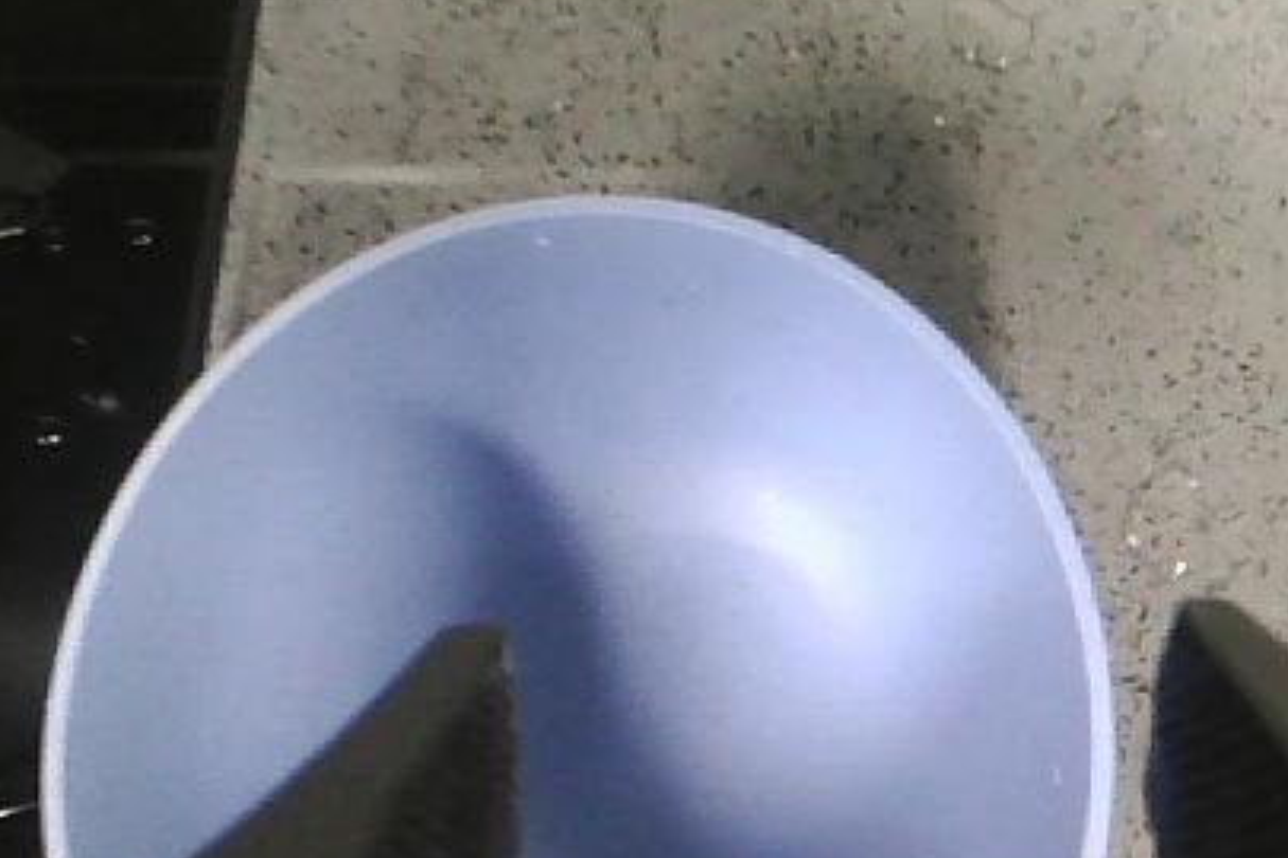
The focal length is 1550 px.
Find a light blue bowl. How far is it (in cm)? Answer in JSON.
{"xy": [637, 433], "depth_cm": 28.2}
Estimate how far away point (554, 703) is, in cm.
27.8
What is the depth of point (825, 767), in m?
0.266
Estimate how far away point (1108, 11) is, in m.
0.310
